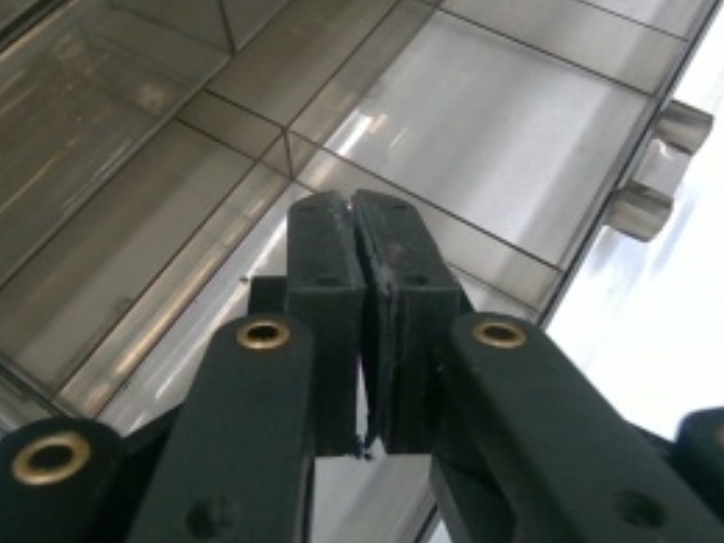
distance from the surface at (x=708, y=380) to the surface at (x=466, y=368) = 3.2 in
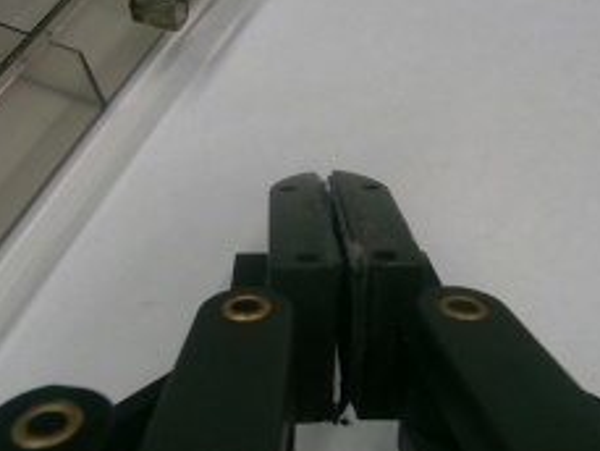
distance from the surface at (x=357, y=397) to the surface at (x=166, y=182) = 2.8 in
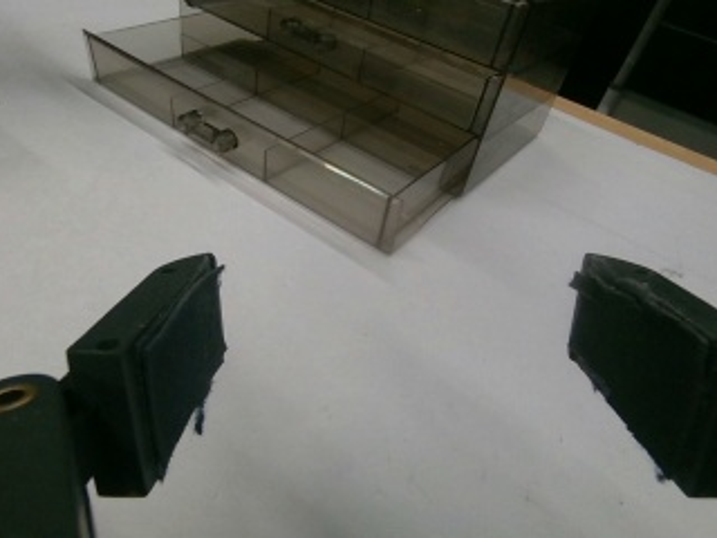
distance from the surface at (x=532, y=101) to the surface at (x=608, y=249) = 3.9 in
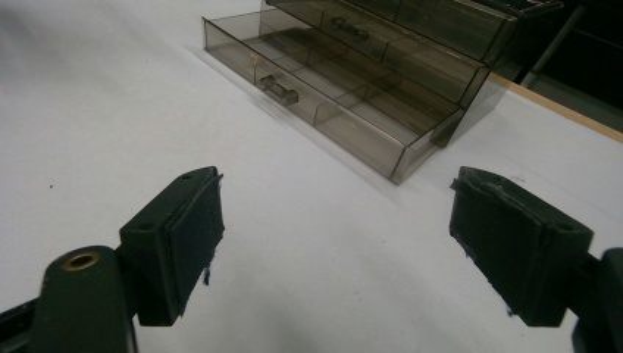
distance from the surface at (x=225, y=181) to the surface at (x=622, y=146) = 15.3 in
